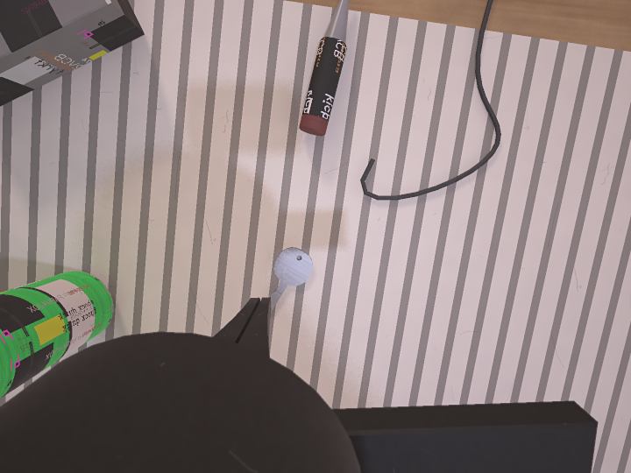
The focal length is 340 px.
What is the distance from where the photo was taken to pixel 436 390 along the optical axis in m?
0.272

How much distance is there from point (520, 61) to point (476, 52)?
1.30 inches

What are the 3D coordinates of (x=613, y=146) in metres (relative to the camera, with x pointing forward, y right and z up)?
(0.250, 0.220, 0.066)

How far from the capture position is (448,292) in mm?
262

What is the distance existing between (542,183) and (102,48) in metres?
0.327

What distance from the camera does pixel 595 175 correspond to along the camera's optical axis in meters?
0.252

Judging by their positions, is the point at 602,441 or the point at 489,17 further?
the point at 602,441

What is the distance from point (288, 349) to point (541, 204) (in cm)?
22.1

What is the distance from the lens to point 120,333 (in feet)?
0.862

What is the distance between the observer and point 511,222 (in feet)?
0.839

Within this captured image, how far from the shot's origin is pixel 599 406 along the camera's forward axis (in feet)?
0.902

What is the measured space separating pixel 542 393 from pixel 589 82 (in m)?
0.240

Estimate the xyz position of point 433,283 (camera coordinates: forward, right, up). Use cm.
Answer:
(26.1, 9.1, -3.6)

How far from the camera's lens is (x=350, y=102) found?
0.799 feet

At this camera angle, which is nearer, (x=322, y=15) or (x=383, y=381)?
(x=322, y=15)

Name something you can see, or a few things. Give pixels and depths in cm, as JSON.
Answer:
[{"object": "marker", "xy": [326, 74], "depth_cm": 22.3}, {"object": "key", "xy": [291, 271], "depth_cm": 25.5}, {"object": "can", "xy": [48, 323], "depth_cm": 19.5}]

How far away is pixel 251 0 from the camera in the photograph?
0.235 m
